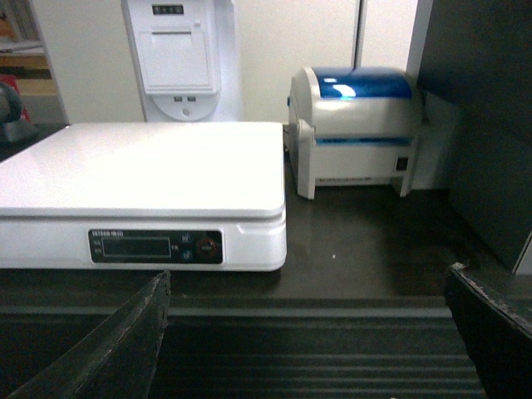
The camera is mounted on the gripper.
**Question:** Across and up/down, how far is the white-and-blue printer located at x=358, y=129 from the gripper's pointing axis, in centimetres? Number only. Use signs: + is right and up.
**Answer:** (+10.2, -6.6)

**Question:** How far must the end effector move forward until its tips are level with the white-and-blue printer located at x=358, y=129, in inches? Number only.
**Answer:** 14.6

